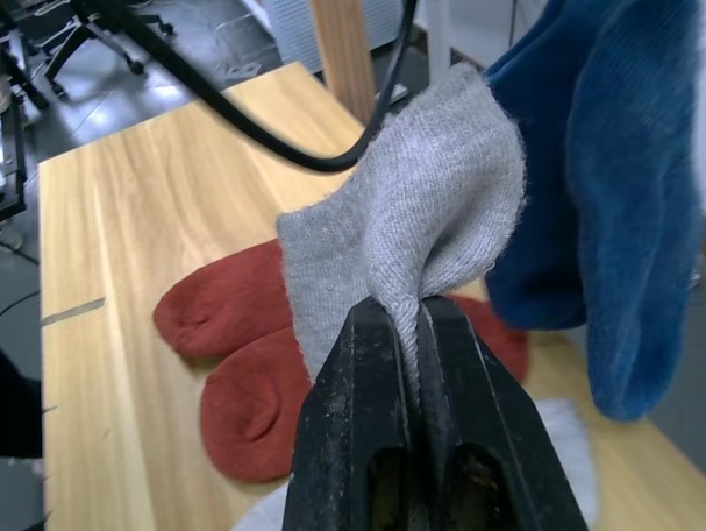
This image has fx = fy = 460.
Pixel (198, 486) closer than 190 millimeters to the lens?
No.

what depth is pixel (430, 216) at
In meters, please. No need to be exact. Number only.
0.09

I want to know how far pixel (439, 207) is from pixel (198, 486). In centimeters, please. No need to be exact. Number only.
22

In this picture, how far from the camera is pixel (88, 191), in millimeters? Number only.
433

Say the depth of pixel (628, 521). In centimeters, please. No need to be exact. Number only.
21

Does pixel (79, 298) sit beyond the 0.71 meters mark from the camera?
No.

